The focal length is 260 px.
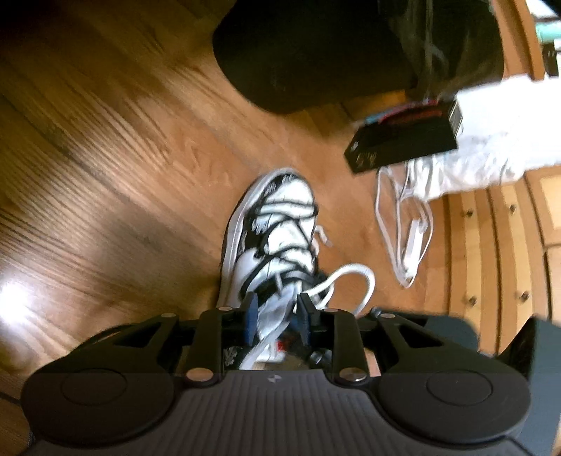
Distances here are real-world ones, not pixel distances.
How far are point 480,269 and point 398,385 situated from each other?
98.2cm

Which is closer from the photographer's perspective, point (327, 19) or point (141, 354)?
point (141, 354)

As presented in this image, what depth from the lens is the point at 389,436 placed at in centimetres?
3.8

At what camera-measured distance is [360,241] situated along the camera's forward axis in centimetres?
48.0

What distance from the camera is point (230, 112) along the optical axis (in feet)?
0.926

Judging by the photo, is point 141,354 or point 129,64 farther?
point 129,64

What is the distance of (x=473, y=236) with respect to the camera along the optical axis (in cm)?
80.8

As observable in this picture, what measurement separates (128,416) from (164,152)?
226 mm

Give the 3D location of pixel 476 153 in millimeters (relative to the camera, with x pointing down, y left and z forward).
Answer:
(-275, -654, 649)

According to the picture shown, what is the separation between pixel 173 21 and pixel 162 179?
8.48 inches

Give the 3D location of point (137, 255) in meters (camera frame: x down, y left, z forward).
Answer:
(0.015, 0.114, 0.195)

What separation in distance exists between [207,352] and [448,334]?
156 millimetres

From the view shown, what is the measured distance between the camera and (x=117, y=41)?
17.6 cm

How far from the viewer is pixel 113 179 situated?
18.3 centimetres

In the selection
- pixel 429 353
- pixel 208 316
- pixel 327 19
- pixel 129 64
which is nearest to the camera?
pixel 429 353

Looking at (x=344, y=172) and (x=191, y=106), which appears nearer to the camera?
(x=191, y=106)

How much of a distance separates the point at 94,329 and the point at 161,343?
0.141 meters

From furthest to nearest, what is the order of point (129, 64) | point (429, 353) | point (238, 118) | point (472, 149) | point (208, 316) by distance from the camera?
point (472, 149) → point (238, 118) → point (129, 64) → point (208, 316) → point (429, 353)

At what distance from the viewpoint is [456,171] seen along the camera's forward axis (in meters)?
0.706

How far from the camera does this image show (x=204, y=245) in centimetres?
24.4

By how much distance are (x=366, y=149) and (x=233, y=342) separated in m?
0.436

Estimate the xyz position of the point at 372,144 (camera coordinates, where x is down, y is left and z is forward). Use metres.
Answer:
(-0.169, -0.174, 0.435)

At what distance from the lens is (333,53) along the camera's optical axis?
201mm
